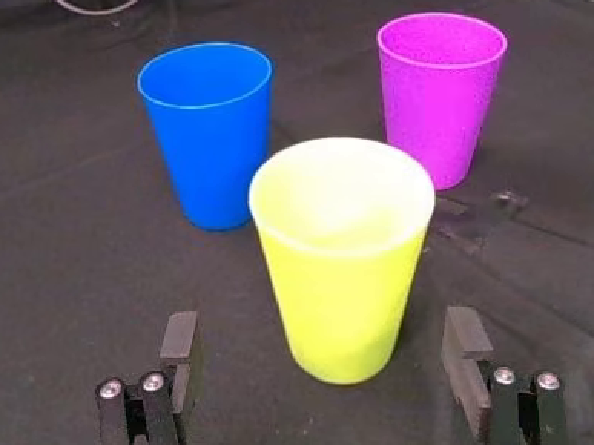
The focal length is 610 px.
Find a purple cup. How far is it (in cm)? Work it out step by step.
Position in the image: (419, 111)
Edge pixels: (381, 81), (485, 113)
Size in pixels = √((485 - 381)² + (113 - 81)²) = 109 px
Physical size ≈ 5.4 cm
Distance = focal length × physical size / size in pixels = 610 × 5.4 / 109 = 30.2 cm
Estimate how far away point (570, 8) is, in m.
0.523
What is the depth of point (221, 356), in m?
0.252
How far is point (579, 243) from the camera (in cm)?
29.6
